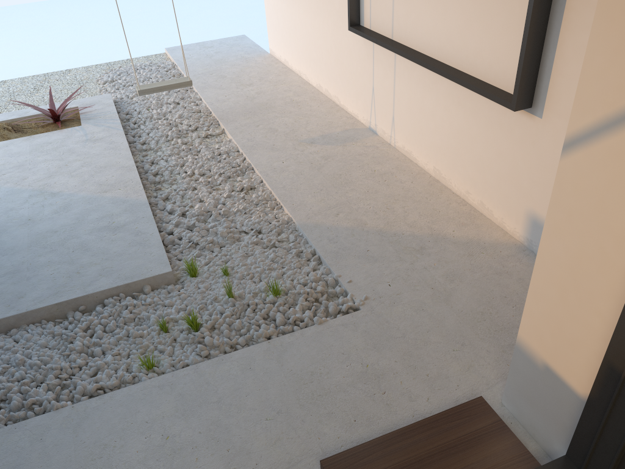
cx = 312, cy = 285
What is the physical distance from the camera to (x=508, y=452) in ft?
6.38

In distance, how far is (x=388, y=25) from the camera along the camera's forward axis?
374 centimetres

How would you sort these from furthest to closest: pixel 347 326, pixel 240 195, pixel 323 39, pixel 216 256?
pixel 323 39
pixel 240 195
pixel 216 256
pixel 347 326

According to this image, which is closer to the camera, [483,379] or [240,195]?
[483,379]

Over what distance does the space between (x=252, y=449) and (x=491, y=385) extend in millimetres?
1046

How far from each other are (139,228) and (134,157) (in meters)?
1.36

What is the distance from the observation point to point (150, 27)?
1088 centimetres

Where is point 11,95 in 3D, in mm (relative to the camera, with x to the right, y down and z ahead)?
(-3347, -2113, 6000)

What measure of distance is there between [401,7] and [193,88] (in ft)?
9.53

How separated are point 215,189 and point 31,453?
7.48 feet

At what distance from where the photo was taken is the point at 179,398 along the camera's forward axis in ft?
7.78

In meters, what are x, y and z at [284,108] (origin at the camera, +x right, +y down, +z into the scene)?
(-0.26, -1.65, 5.01)

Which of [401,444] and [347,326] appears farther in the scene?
[347,326]

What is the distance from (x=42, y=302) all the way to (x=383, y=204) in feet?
6.95

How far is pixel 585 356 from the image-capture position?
1696 mm

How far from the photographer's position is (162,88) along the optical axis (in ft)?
14.9

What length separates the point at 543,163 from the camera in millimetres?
2768

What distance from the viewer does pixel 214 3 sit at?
12.3 m

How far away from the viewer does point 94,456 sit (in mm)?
2164

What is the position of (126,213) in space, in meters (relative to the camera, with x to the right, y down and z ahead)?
(-1.23, -0.47, 3.55)

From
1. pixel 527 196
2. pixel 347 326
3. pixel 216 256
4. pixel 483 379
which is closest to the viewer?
pixel 483 379

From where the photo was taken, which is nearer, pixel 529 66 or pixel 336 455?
pixel 336 455

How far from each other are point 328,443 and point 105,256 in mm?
1825
